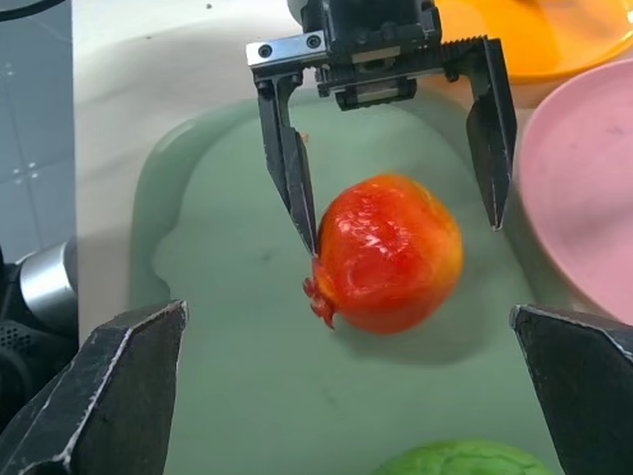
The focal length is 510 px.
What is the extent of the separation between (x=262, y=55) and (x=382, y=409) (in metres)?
0.15

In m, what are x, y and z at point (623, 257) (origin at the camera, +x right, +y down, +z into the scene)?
(0.151, 0.010, 0.248)

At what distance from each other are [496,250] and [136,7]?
0.33m

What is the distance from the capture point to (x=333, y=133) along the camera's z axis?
0.30m

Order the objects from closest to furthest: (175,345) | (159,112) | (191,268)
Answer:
(175,345) < (191,268) < (159,112)

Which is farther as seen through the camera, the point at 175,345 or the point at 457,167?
the point at 457,167

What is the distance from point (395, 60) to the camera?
0.678 ft

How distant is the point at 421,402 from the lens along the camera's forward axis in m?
0.22

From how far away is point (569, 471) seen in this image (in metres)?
0.08

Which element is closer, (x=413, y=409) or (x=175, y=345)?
(x=175, y=345)

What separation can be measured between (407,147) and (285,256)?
9.8 centimetres

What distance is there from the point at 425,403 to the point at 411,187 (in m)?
0.09

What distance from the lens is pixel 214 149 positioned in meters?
0.30

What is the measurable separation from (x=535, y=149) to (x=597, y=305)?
0.10 m

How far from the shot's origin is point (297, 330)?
0.777 feet

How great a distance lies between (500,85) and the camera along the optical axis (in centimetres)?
19.9

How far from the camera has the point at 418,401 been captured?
0.22 m

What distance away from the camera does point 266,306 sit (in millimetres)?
245

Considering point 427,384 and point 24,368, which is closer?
point 427,384

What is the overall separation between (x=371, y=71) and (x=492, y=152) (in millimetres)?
59

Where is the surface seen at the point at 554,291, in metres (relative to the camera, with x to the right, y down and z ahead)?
(0.114, 0.026, 0.241)

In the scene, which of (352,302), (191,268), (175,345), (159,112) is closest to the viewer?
(175,345)

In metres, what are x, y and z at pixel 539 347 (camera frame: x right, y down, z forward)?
(0.041, 0.020, 0.092)
